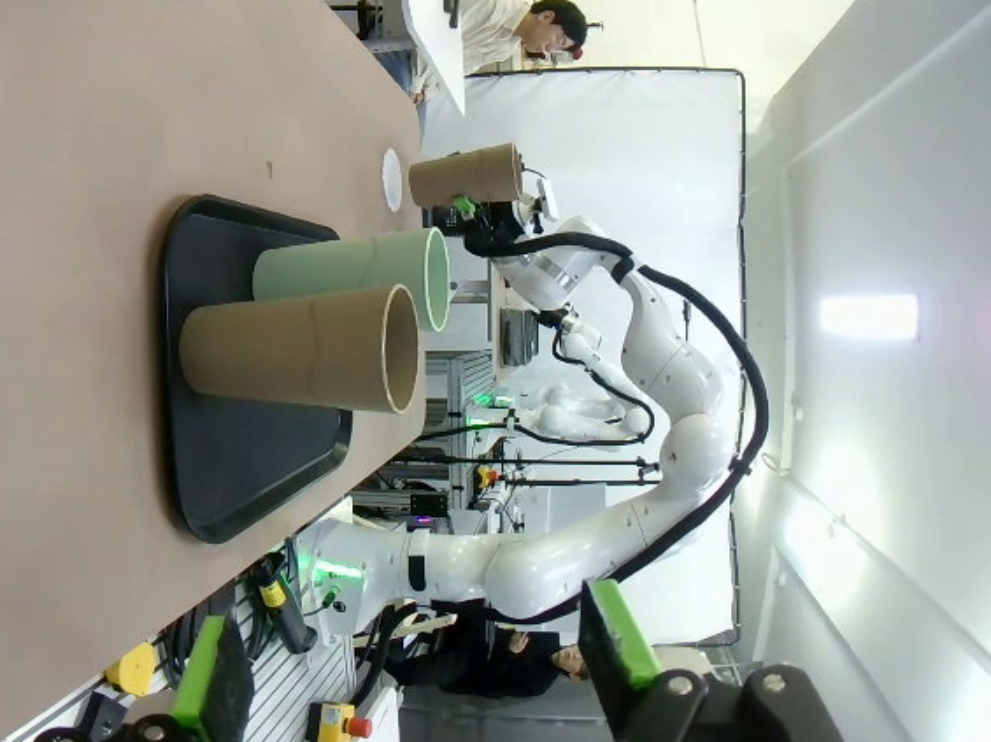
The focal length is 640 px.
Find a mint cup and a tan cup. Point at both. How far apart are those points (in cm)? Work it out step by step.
Mint cup: pixel (413, 260), depth ≈ 47.5 cm
Tan cup: pixel (337, 351), depth ≈ 38.4 cm
Offset across the image ≈ 8.5 cm
Depth offset = 47.5 − 38.4 = 9.1 cm
Straight-line distance = √(offset across the image² + depth offset²) = √(8.5² + 9.1²) = 12.5 cm
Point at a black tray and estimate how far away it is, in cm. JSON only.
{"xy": [241, 456], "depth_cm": 51.2}
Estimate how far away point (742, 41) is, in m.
3.318
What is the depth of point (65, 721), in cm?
44.9
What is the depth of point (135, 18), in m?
0.346
